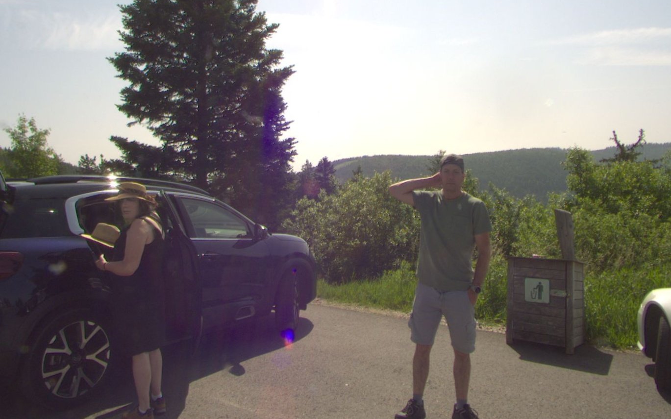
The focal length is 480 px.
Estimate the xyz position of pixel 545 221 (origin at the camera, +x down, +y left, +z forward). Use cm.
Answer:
(32, -579, 1384)

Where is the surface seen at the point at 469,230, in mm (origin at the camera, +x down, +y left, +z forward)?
(129, -860, 3196)

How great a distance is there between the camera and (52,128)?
17612 millimetres

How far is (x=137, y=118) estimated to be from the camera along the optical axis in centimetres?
1592

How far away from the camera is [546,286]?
5.39m

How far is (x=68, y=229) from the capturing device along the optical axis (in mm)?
3370

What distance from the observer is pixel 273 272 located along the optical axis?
5338mm

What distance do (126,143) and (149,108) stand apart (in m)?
1.36

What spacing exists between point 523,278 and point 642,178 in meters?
12.4

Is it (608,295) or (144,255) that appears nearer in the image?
(144,255)

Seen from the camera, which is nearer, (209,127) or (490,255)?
(490,255)

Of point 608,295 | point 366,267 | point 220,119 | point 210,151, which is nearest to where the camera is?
point 608,295

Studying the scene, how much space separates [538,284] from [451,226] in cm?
272

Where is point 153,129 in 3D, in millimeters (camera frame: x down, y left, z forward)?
(-2552, 6067, 15540)

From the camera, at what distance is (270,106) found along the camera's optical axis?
1406cm

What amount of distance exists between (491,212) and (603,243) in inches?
388

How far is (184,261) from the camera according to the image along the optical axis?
11.5 ft

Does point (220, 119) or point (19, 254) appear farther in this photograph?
point (220, 119)

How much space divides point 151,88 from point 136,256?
11.3m

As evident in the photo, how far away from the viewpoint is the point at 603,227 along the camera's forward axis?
39.0 feet

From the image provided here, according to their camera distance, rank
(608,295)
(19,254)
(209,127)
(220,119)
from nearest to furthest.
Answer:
(19,254), (608,295), (220,119), (209,127)

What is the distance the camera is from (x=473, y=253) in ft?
10.6

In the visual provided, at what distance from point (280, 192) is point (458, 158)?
11.4m
